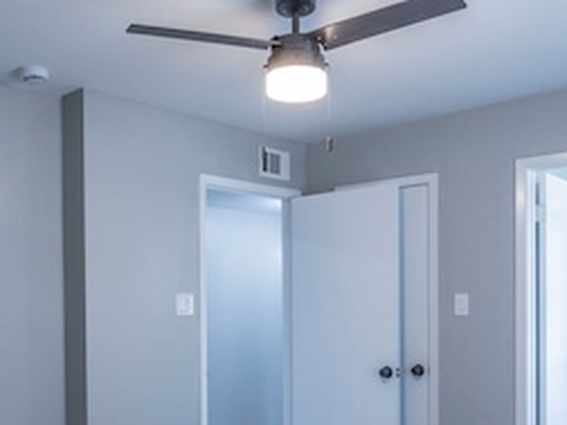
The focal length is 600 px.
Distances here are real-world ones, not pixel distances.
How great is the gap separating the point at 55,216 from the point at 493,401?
2502mm

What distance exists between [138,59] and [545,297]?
2.32 metres

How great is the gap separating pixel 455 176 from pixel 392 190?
39 centimetres

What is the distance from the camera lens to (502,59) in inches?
103

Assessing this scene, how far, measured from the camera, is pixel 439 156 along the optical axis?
347 cm

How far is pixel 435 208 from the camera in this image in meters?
3.44

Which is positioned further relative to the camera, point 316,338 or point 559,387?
point 316,338

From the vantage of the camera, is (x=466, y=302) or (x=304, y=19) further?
(x=466, y=302)

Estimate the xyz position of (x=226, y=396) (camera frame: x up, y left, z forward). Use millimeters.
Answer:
(-1596, 463, 5096)

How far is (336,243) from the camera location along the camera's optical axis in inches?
152

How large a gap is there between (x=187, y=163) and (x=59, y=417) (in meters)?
1.52

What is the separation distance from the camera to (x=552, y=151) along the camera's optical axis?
2976 mm

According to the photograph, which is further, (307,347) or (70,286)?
(307,347)

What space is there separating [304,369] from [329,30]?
2.60 metres

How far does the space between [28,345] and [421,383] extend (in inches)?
83.4

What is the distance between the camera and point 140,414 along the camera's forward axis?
10.6 feet

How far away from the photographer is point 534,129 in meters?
3.06

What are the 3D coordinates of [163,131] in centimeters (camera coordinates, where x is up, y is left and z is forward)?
(41, 62, 351)

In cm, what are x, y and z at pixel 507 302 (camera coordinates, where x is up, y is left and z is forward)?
(-49, -122, 306)

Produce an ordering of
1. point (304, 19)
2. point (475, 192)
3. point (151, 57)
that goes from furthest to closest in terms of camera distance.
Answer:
point (475, 192), point (151, 57), point (304, 19)

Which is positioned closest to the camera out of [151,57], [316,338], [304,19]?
[304,19]

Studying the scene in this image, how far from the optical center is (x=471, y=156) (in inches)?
131

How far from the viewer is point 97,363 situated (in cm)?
311
